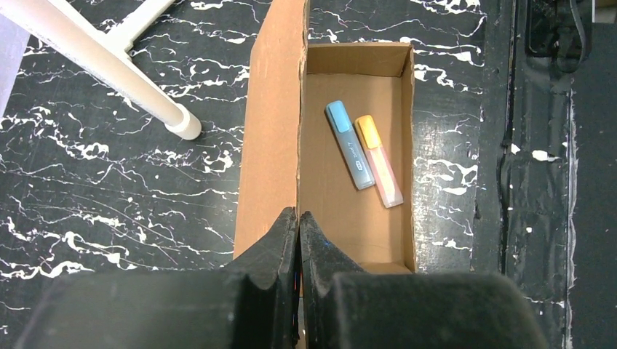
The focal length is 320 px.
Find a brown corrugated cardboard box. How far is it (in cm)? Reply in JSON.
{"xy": [369, 63], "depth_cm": 38.9}
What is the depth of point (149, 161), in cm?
44.0
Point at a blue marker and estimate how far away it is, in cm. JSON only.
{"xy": [343, 130], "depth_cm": 38.9}
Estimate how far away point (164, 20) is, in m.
0.483
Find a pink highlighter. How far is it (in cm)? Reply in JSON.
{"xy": [391, 194], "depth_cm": 37.1}
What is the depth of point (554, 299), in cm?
34.2
